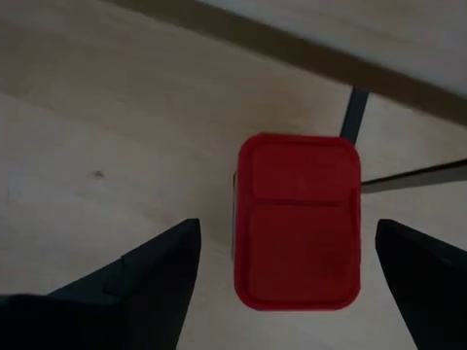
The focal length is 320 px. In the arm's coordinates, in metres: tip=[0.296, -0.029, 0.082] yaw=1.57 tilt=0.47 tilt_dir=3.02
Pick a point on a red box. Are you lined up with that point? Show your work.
Red box: pixel (300, 219)
Spot straight below the gripper: (288, 227)
Gap right in the image ≈ 0.004 m
Gap up in the image ≈ 0.004 m
Image right, in the arm's axes = (cos(yaw), sin(yaw)) = (cos(1.57), sin(1.57)) = (0.001, 1.000)
Image up, in the arm's axes = (-sin(yaw), cos(yaw)) = (-1.000, 0.001)
Move = gap right × image right + gap up × image up = 0.004 × (0.001, 1.000) + 0.004 × (-1.000, 0.001) = (-0.004, 0.004) m
New position = tip + move = (0.296, -0.029) + (-0.004, 0.004) = (0.292, -0.025) m
Length of the move = √((-0.004)² + 0.004²) = 0.006 m
Lined up (within 0.02 m)? 0.006 < 0.02, so yes
